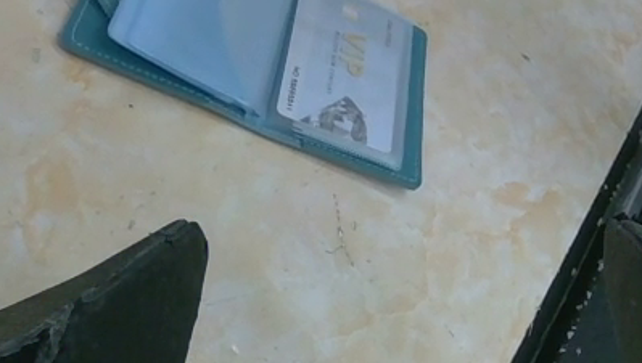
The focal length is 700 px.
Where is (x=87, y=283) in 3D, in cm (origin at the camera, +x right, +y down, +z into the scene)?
(-3.5, 1.6, 11.2)

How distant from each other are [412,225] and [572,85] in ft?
0.608

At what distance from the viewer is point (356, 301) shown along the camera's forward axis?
0.281 metres

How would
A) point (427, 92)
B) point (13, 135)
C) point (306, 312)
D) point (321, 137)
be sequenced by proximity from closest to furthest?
point (13, 135)
point (306, 312)
point (321, 137)
point (427, 92)

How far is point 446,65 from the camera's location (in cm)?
37.5

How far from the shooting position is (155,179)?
0.860ft

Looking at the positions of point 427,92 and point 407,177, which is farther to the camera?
point 427,92

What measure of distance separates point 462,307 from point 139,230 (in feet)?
0.468

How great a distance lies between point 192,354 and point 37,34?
0.129 meters

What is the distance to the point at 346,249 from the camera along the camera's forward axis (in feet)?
0.951

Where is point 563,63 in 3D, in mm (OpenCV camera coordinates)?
(159, -77, 436)

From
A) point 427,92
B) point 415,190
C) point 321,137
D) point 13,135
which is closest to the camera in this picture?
point 13,135

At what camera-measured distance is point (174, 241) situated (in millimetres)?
136

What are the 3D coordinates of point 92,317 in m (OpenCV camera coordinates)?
(-0.032, 0.019, 0.103)

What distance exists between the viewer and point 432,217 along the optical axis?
32.1 cm

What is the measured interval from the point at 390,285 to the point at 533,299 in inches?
3.30

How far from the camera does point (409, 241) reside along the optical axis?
0.308 metres

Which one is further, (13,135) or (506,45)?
(506,45)

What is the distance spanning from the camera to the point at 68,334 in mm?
96

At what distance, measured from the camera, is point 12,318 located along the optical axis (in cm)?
9.9

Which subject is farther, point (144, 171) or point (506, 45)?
point (506, 45)

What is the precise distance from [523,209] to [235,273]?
16.6cm
